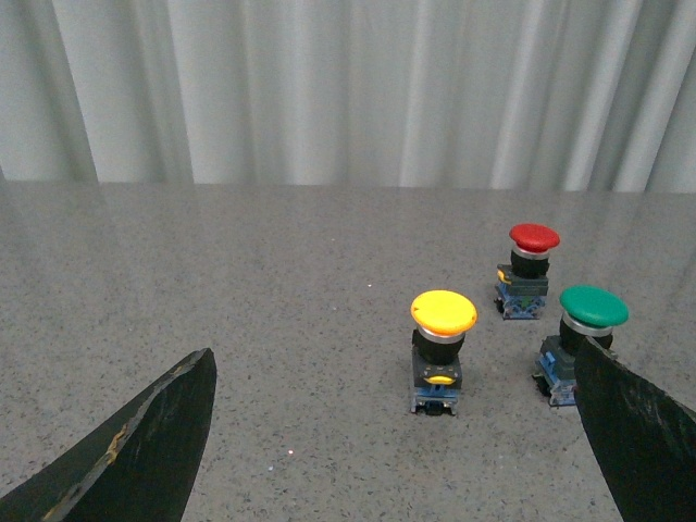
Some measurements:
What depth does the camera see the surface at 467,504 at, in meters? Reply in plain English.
The surface at 467,504 has a depth from the camera of 0.231 m.

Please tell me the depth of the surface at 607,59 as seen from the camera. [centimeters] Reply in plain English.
The surface at 607,59 sits 57.5 cm from the camera.

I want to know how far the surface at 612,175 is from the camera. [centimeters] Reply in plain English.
From where the picture was taken, the surface at 612,175 is about 66.9 cm away.

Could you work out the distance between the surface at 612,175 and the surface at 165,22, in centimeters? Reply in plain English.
The direct distance between the surface at 612,175 and the surface at 165,22 works out to 68.9 cm.

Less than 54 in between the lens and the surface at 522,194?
Yes.

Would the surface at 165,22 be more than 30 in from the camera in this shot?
No.

